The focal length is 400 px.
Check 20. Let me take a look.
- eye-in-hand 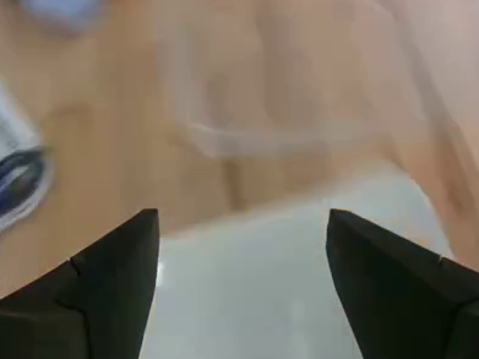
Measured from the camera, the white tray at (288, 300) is 25.8 centimeters away.
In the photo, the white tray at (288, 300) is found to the right of the gripper.
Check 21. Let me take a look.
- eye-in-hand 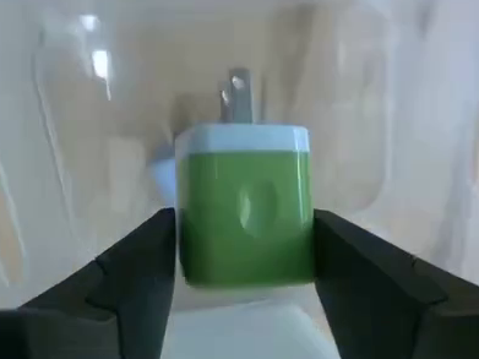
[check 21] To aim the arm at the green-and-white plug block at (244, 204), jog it 0.3 centimeters to the left and 1.2 centimeters up.
